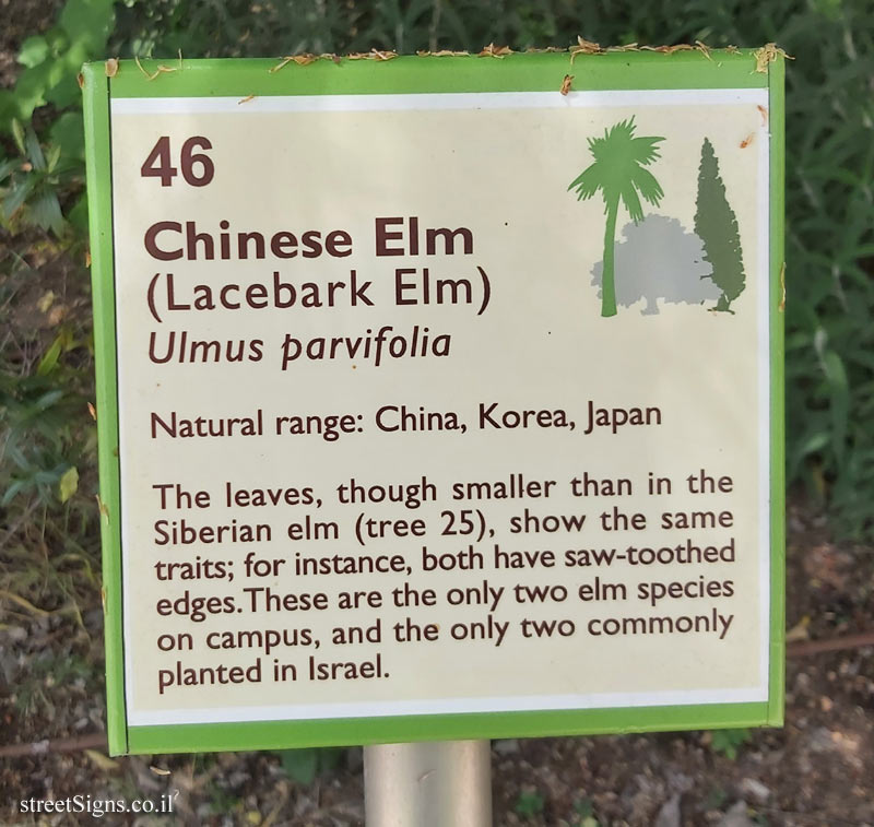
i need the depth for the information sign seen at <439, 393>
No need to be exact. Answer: 43 cm or so.
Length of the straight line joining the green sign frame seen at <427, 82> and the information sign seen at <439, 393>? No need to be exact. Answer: 11 cm or so.
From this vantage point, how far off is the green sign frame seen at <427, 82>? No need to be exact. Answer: Roughly 43 cm.
